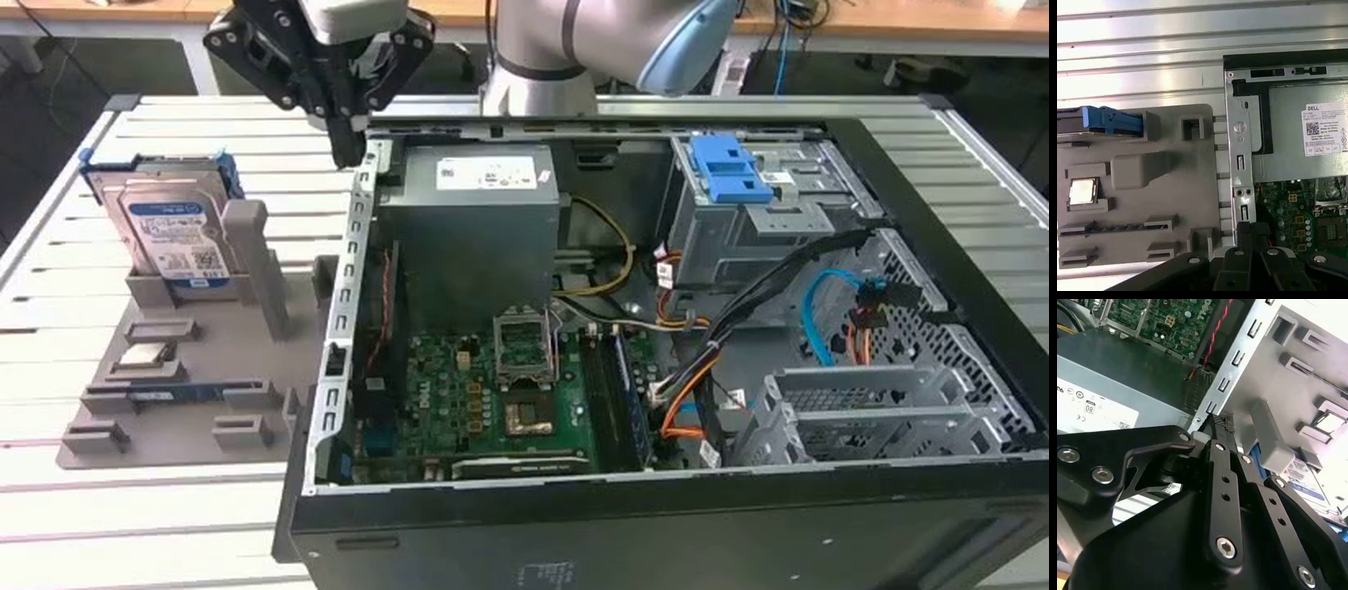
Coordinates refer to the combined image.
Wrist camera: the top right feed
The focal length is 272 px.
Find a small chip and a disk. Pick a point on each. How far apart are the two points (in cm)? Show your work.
Small chip: at (1083, 191), depth ≈ 35.3 cm
Disk: at (1079, 122), depth ≈ 22.0 cm
Gap in the image plane ≈ 11.3 cm
Depth gap = 35.3 - 22.0 = 13.3 cm
Total distance = √(gap in the image plane² + depth gap²) = √(11.3² + 13.3²) = 17.5 cm
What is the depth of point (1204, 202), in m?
0.37
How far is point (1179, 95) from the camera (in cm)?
37.9
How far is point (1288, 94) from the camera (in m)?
0.22
